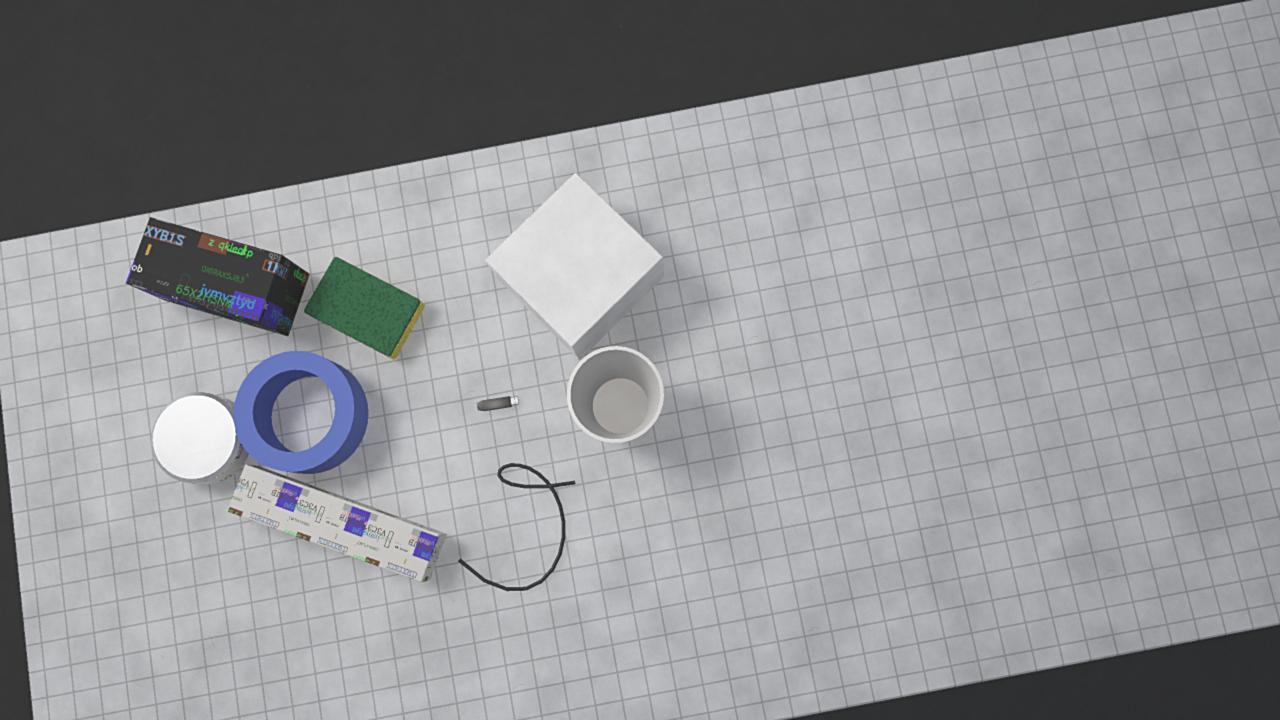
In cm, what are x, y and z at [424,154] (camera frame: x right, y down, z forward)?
(-35.1, -33.4, 177.6)

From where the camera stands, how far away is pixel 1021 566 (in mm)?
1006

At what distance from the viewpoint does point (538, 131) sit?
69.91 inches

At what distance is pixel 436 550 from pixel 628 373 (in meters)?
0.240

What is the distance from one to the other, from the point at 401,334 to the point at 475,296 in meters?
0.081

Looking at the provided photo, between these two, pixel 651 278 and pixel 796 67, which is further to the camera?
pixel 796 67

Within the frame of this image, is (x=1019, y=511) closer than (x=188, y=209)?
Yes

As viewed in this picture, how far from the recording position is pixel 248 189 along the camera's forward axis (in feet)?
5.826

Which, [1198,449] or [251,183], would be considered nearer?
[1198,449]

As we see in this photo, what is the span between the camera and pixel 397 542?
99.1cm

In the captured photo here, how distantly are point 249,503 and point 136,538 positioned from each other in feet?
0.425

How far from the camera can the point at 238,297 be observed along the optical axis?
98.5 cm

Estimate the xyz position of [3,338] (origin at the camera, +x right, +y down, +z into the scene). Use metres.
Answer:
(-0.622, -0.021, 1.067)

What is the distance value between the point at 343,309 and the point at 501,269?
6.71 inches

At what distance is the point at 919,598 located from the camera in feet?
3.295

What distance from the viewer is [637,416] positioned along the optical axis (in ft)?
3.389

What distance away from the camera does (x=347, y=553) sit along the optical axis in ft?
3.249

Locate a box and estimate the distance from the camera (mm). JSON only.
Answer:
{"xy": [577, 266], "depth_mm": 976}
